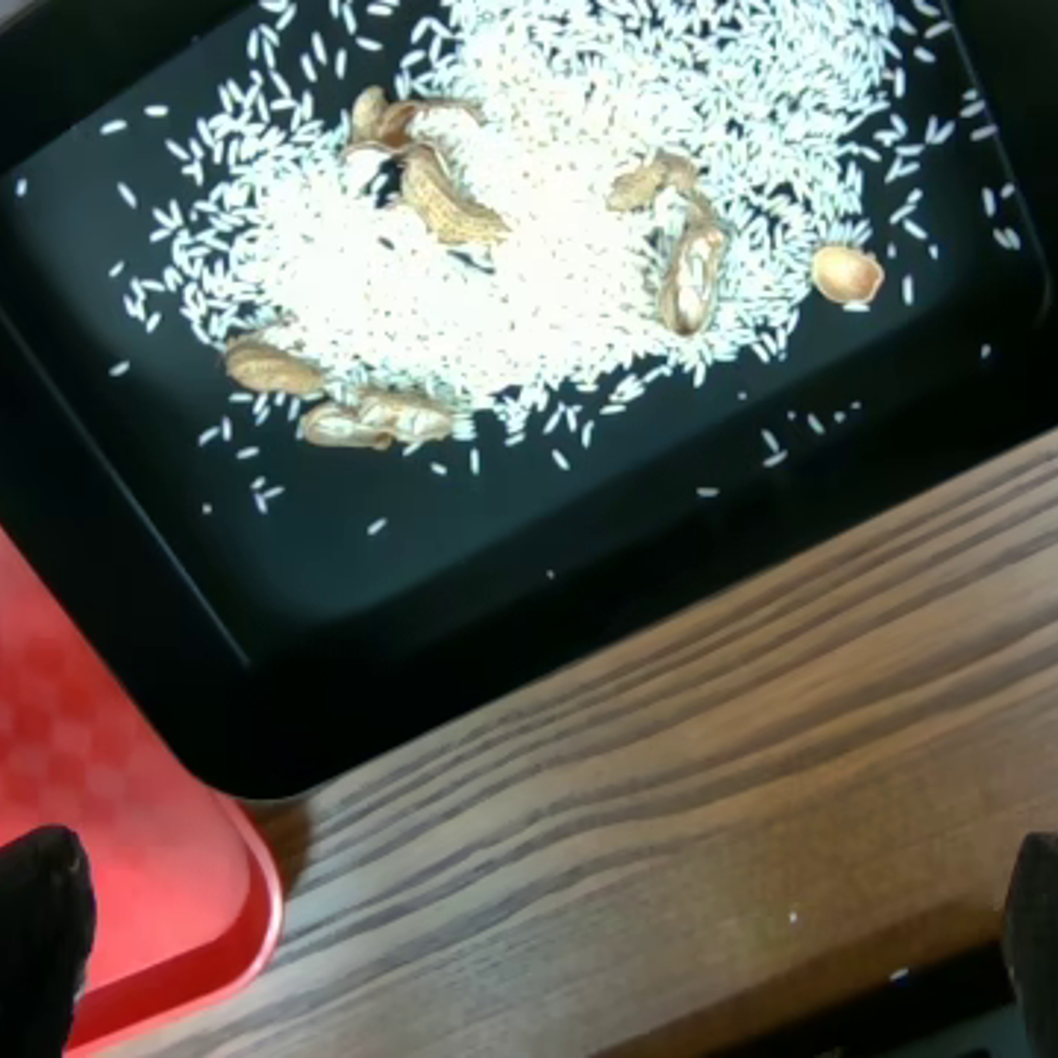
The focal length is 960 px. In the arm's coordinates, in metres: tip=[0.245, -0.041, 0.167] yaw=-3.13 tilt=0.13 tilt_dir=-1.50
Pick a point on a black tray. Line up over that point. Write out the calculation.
Black tray: pixel (304, 636)
Going straight down, the gripper lands at: (555, 463)
Offset right in the picture: about -0.075 m
Offset up in the picture: about -0.054 m
Picture right, in the arm's axes = (cos(yaw), sin(yaw)) = (cos(-3.13), sin(-3.13)) = (-1.000, -0.012)
Picture up, in the arm's axes = (-sin(yaw), cos(yaw)) = (0.012, -1.000)
Move = offset right * picture right + offset up * picture up = -0.075 * (-1.000, -0.012) + (-0.054) * (0.012, -1.000) = (0.074, 0.055) m
New position = tip + move = (0.245, -0.041) + (0.074, 0.055) = (0.319, 0.014) m
Distance to move = sqrt(0.074^2 + 0.055^2) = 0.092 m
Lined up to begin with (within 0.02 m)? 0.092 >= 0.02, so no
